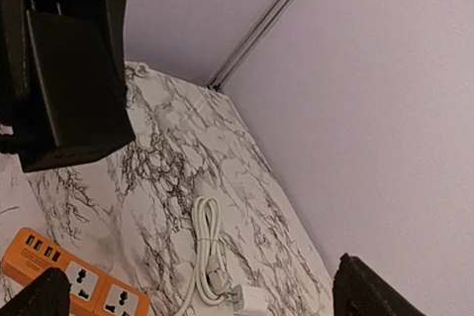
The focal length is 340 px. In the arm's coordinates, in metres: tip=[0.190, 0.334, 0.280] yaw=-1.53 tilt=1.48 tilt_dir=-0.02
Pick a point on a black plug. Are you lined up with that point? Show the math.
Black plug: pixel (75, 93)
Going straight down, the gripper lands: below the picture
Offset right in the picture ≈ -0.056 m
Offset up in the picture ≈ 0.039 m
Picture right, in the arm's axes = (cos(yaw), sin(yaw)) = (cos(-1.53), sin(-1.53)) = (0.041, -0.999)
Picture up, in the arm's axes = (-sin(yaw), cos(yaw)) = (0.999, 0.041)
Move = offset right × picture right + offset up × picture up = -0.056 × (0.041, -0.999) + 0.039 × (0.999, 0.041) = (0.037, 0.058) m
New position = tip + move = (0.190, 0.334) + (0.037, 0.058) = (0.227, 0.392) m
Length of the move = √(0.037² + 0.058²) = 0.069 m
Lined up (within 0.02 m)? 0.069 ≥ 0.02, so no
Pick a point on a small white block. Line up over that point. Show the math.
Small white block: pixel (243, 303)
Going straight down, the gripper lands: below the picture
Offset right in the picture ≈ 0.238 m
Offset up in the picture ≈ 0.159 m
Picture right, in the arm's axes = (cos(yaw), sin(yaw)) = (cos(-1.53), sin(-1.53)) = (0.041, -0.999)
Picture up, in the arm's axes = (-sin(yaw), cos(yaw)) = (0.999, 0.041)
Move = offset right × picture right + offset up × picture up = 0.238 × (0.041, -0.999) + 0.159 × (0.999, 0.041) = (0.169, -0.231) m
New position = tip + move = (0.190, 0.334) + (0.169, -0.231) = (0.359, 0.103) m
Length of the move = √(0.169² + (-0.231)²) = 0.286 m
Lined up before the move (within 0.02 m)? 0.286 ≥ 0.02, so no
